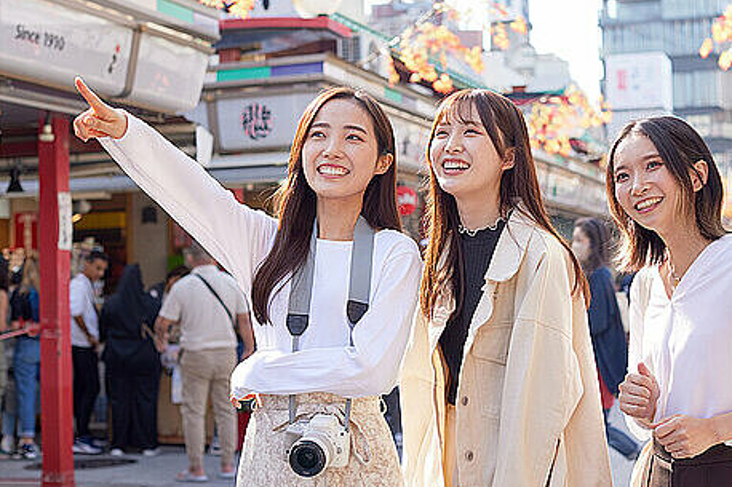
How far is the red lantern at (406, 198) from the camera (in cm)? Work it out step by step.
Edges: (406, 186), (406, 215)
Actual size ~ 33.6 cm
Apparent size = 215 - 186 = 29 px
Focal length ~ 1070 px
Depth = focal length * actual size / apparent size = 1070 * 33.6 / 29 = 1239.7 cm
